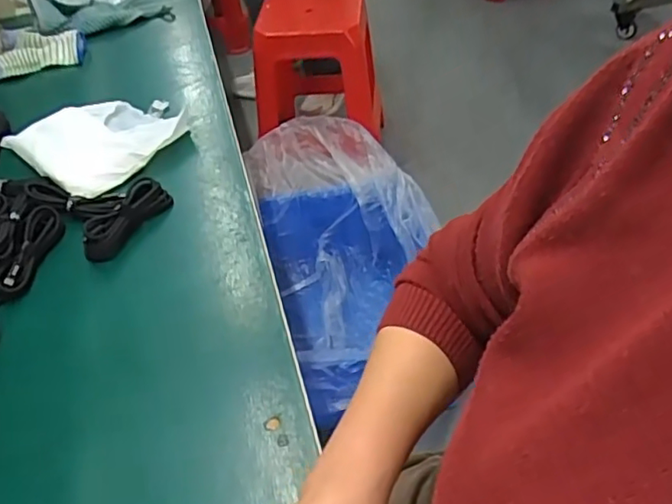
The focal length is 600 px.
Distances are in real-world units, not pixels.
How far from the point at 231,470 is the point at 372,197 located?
1.196 m

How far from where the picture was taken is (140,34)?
1.018 meters

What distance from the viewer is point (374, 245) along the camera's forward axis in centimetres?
162.6

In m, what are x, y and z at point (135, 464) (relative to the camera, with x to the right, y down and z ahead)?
(-0.145, 0.154, 0.426)

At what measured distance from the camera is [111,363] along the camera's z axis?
486 millimetres

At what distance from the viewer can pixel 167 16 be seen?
1.057 m

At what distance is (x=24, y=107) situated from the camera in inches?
36.48

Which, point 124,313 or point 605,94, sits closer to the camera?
point 605,94

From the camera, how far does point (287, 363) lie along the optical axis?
1.605ft

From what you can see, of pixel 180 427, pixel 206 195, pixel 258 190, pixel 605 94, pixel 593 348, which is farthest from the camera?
pixel 258 190

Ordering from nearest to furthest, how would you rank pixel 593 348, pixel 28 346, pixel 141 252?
pixel 593 348 → pixel 28 346 → pixel 141 252

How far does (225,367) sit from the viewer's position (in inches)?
19.22

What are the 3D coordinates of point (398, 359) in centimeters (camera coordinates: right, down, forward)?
(4.1, 7.1, 39.9)

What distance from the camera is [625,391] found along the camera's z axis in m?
0.208

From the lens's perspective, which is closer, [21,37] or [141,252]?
[141,252]

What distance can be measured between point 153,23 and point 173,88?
25.6 cm

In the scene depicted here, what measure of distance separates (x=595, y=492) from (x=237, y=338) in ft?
1.150

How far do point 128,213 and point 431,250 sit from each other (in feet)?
1.084

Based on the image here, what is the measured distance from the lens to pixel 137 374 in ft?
1.572

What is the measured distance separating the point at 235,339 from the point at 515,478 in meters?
0.321

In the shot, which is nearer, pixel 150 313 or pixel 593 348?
pixel 593 348

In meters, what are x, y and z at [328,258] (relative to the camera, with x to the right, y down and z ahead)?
(-0.023, 0.020, 1.648)

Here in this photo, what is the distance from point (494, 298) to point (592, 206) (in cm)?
12.9
